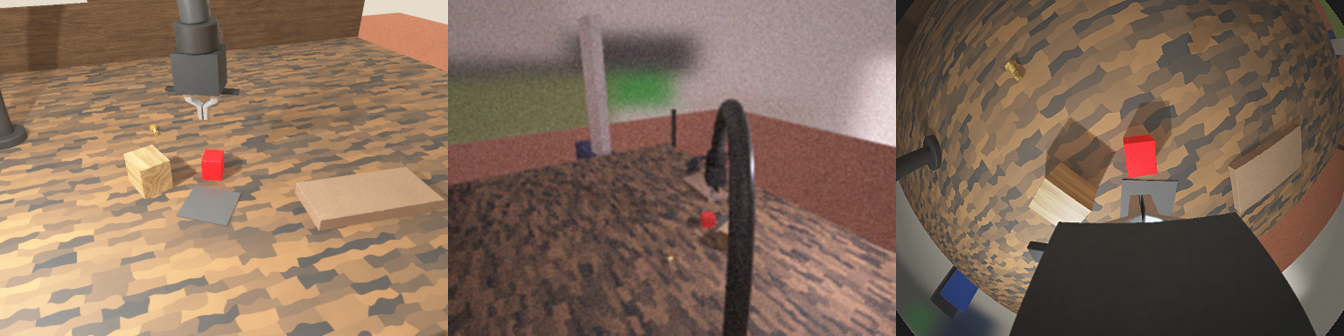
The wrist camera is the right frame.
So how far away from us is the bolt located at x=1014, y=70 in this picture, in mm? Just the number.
175
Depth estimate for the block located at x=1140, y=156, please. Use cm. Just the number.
18.7
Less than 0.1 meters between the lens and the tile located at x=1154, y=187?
no
